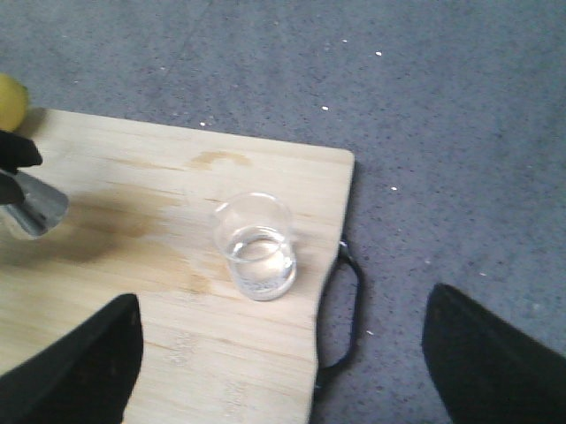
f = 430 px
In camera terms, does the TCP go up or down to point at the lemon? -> Up
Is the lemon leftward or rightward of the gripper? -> Left
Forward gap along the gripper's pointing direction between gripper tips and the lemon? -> 28.9 centimeters
